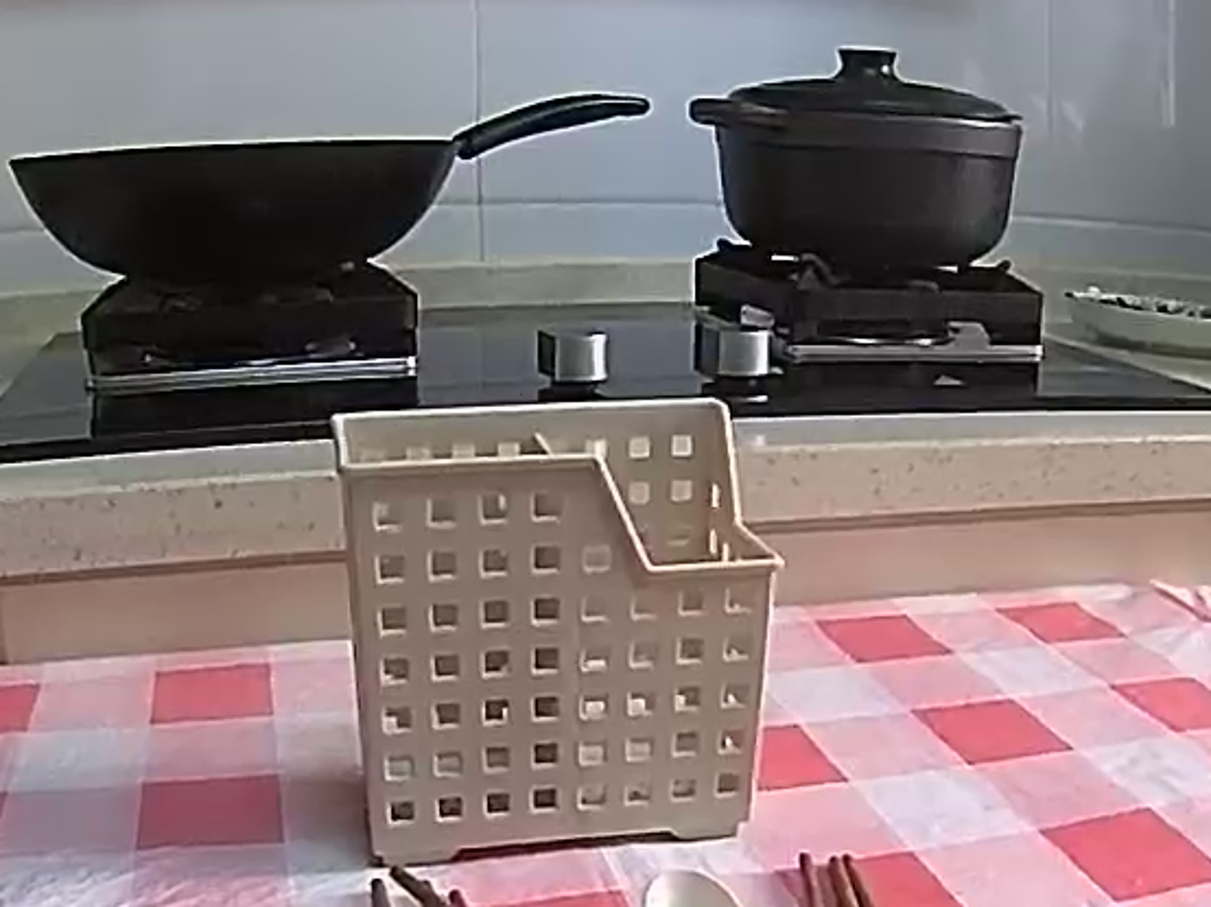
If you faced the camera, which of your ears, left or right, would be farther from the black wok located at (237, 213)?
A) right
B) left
B) left
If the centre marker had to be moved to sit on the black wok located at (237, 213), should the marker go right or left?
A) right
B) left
B) left
